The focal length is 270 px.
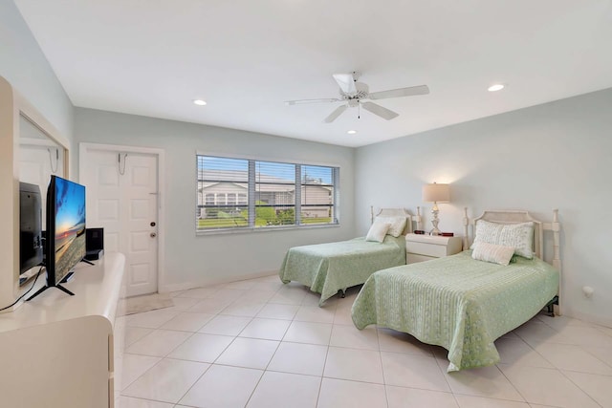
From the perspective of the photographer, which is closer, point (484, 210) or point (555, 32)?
point (555, 32)

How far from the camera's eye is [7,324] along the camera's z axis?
0.90 meters

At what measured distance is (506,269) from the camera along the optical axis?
2.74 m

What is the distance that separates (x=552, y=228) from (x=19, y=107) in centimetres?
457

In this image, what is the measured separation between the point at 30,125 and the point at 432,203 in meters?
4.56

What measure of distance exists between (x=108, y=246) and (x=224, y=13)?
3.16 metres

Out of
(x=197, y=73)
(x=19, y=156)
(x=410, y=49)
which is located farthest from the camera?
(x=197, y=73)

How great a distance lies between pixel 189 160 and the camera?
3893 mm

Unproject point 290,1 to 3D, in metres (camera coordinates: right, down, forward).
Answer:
(-0.09, -1.18, 1.55)

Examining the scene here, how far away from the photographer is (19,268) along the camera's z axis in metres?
1.12

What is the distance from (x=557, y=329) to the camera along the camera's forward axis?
8.94 ft

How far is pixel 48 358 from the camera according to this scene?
89 cm

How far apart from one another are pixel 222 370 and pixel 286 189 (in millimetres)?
3254

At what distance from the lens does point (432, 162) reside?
169 inches

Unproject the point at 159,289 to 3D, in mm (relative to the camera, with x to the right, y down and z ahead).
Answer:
(-2023, 1173, 3668)

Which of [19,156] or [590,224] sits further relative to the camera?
[590,224]

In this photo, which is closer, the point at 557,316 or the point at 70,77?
the point at 70,77

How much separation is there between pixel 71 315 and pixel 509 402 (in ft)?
8.04

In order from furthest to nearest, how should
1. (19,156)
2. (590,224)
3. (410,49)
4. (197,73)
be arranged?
(590,224)
(197,73)
(410,49)
(19,156)

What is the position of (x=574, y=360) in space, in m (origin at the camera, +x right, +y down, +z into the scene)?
(2.19, 1.28, 2.18)

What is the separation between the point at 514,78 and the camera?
8.16 ft

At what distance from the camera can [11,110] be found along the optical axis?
107 centimetres

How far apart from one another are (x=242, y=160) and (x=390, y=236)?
2771 mm
